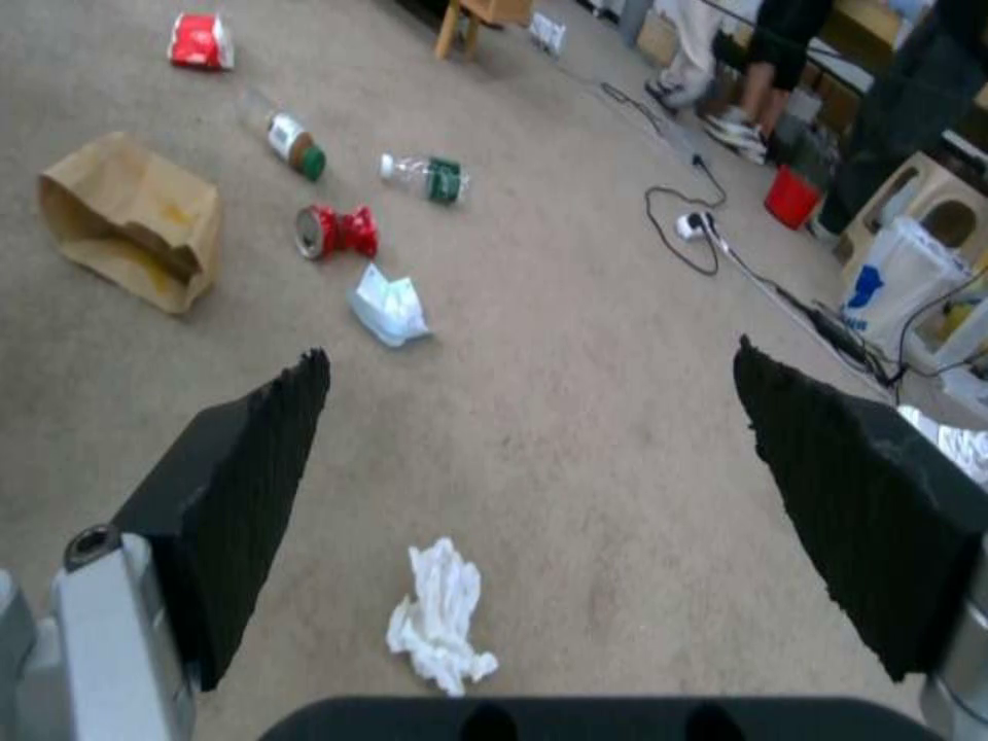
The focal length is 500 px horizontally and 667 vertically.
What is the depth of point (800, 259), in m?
1.991
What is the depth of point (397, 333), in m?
0.675
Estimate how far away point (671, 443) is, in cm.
84.2
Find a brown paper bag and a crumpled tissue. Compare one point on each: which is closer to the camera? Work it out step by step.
Brown paper bag: at (134, 222), depth ≈ 55.8 cm
Crumpled tissue: at (437, 619), depth ≈ 46.9 cm
Compare the depths: 46.9 < 55.8
Answer: crumpled tissue
